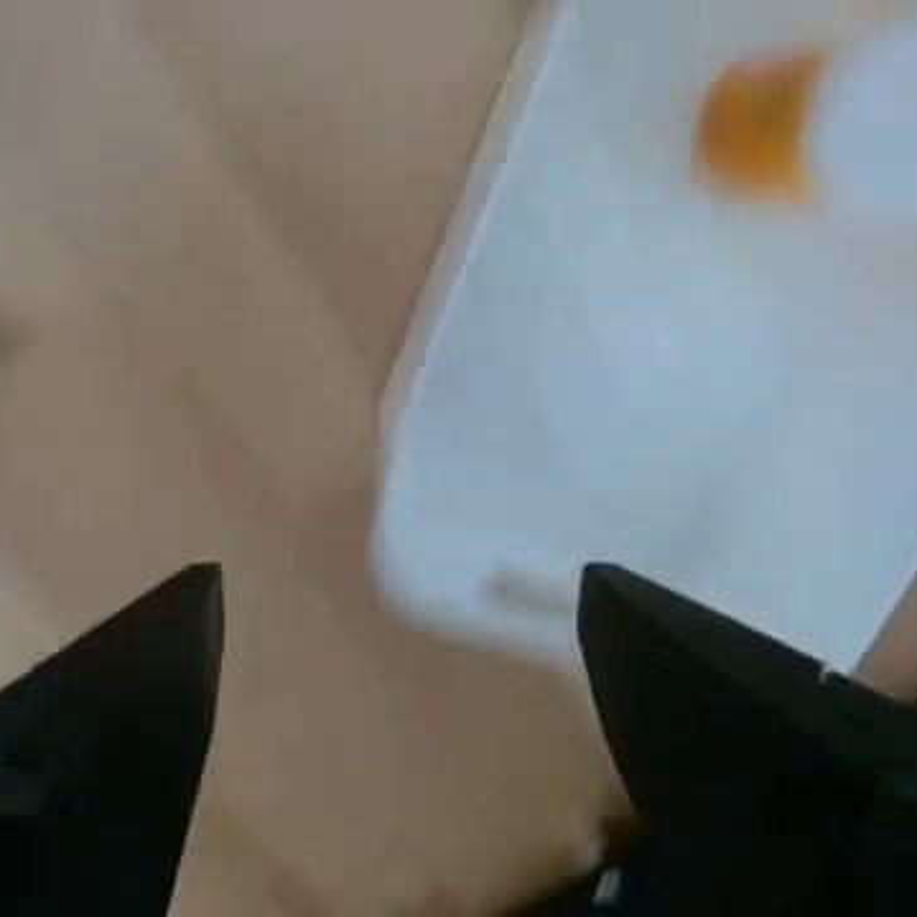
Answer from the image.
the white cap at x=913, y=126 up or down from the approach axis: up
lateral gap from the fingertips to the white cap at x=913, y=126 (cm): 11.6 right
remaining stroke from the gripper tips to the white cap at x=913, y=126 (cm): 10.2
